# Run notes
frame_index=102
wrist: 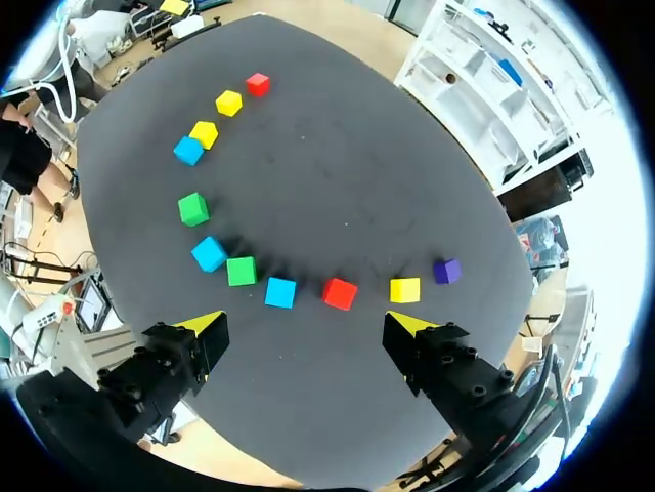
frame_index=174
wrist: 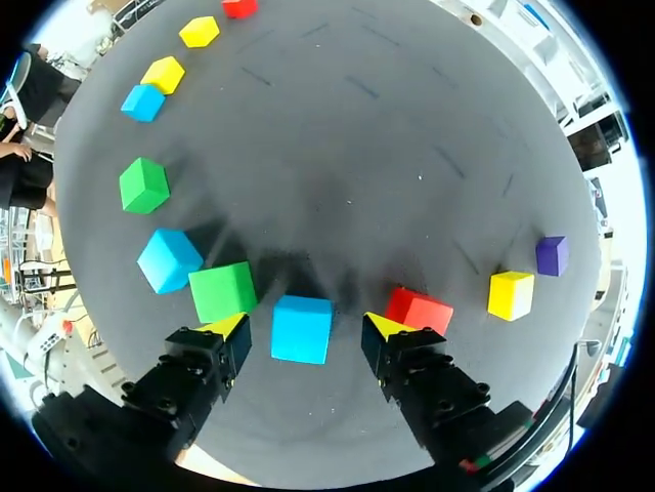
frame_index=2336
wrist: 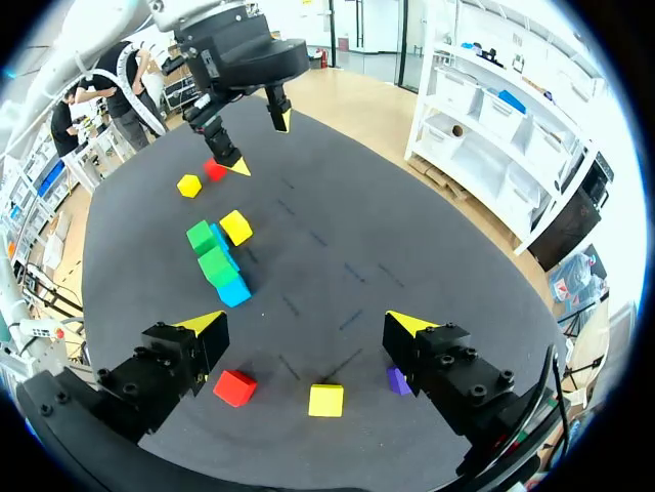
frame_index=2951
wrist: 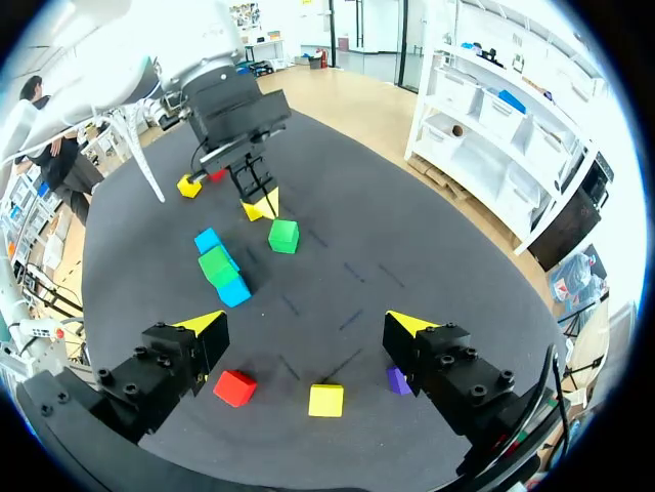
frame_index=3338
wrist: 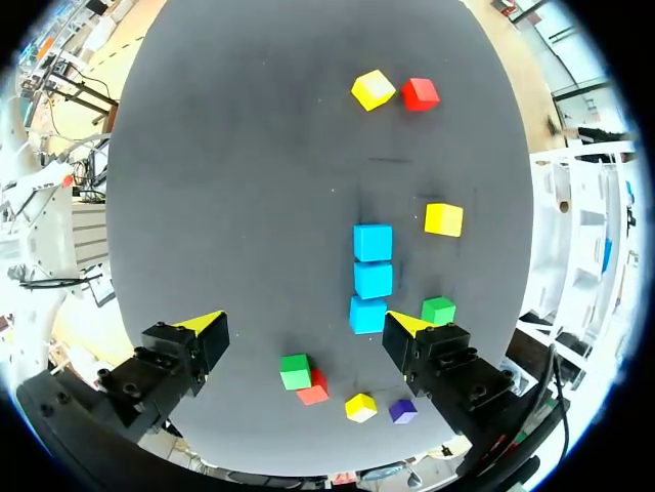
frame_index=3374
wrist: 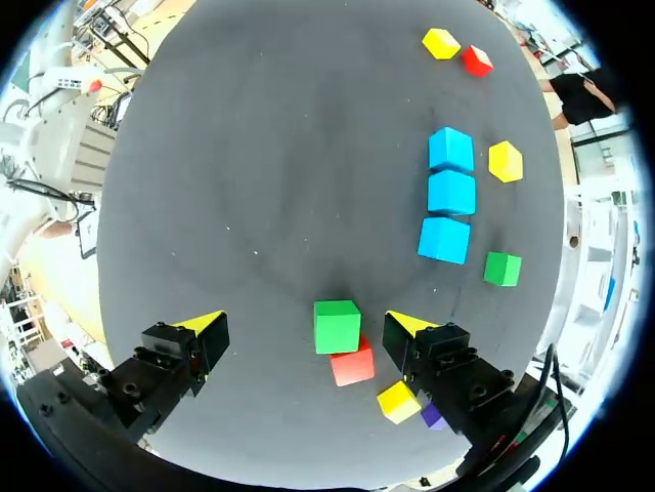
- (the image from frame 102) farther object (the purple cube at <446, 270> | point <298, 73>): point <298, 73>
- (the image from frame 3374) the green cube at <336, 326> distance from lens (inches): 5.2
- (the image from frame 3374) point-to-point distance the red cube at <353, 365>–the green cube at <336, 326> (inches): 1.4
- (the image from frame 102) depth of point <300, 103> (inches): 12.7
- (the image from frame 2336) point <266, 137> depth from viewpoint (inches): 17.4
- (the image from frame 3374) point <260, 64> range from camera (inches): 5.9
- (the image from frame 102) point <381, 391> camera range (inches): 9.7
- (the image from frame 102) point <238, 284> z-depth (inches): 9.0
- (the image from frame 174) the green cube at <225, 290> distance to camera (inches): 4.2
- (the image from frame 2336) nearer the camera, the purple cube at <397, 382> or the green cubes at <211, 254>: purple cube
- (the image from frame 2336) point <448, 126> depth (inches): 41.9
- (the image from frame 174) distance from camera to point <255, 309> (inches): 5.3
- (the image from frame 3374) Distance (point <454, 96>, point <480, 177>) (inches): 3.6
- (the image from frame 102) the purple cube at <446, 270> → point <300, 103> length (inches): 14.0
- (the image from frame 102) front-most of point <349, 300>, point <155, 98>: point <349, 300>
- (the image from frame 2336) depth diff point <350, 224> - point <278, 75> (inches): 6.5
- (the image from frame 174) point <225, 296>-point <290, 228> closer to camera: point <225, 296>
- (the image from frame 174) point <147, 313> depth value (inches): 5.5
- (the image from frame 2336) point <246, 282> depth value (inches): 10.2
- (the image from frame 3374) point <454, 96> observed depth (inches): 6.2
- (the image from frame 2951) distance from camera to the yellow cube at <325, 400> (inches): 6.2
